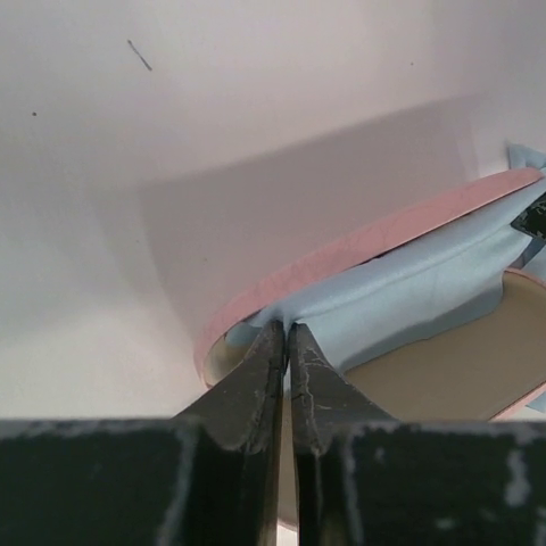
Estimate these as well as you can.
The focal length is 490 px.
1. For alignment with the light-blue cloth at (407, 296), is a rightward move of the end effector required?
yes
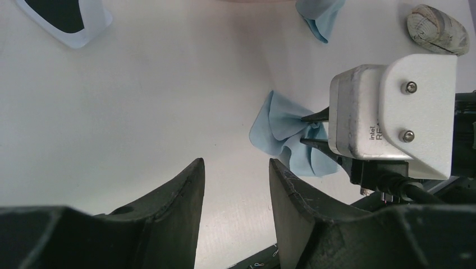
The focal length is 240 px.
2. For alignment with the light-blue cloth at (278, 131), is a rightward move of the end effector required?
yes
